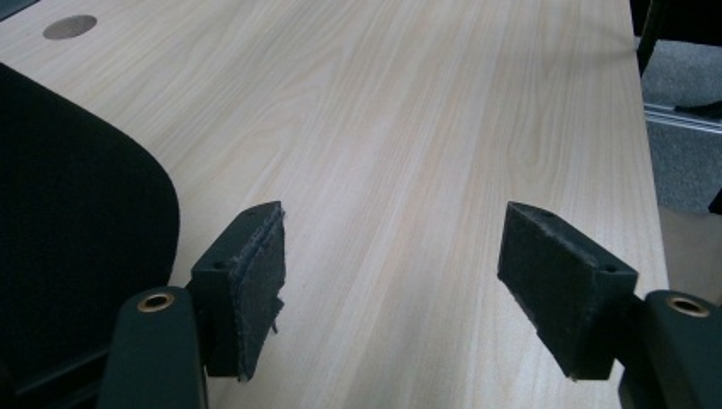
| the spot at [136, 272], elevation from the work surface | 0.03 m |
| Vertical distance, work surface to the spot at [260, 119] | 0.00 m |
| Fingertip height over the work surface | 0.08 m |
